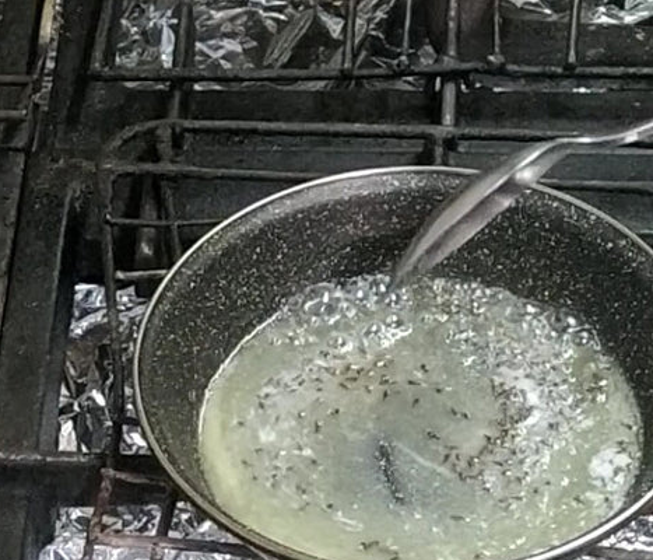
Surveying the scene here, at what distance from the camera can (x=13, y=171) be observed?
32.7 inches

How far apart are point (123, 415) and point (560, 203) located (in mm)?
217

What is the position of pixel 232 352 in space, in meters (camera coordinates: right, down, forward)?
(-0.04, 0.03, 0.69)

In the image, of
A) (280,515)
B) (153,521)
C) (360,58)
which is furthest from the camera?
(360,58)

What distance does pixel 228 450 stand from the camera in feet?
2.12

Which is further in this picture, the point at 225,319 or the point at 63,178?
the point at 63,178

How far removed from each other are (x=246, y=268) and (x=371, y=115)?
197 mm

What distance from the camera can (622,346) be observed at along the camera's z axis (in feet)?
2.21

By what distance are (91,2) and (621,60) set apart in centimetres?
31

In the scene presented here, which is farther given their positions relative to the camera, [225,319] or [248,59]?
[248,59]

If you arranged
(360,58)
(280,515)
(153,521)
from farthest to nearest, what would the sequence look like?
(360,58), (153,521), (280,515)

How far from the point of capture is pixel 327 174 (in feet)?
2.67

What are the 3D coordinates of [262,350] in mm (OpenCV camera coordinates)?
(-28, 31, 695)

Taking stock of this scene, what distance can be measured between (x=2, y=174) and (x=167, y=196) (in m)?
0.10

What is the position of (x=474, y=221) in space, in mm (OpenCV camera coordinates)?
(61, -24, 657)

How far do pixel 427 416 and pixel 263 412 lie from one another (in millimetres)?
68

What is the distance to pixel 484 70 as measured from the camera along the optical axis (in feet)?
2.63

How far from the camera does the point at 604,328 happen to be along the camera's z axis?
2.24 ft

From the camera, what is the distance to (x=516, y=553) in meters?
0.60

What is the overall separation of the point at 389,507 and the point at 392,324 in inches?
4.2

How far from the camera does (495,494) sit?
0.62 metres

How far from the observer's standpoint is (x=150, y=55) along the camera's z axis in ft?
3.19

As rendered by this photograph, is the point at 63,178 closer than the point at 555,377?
No
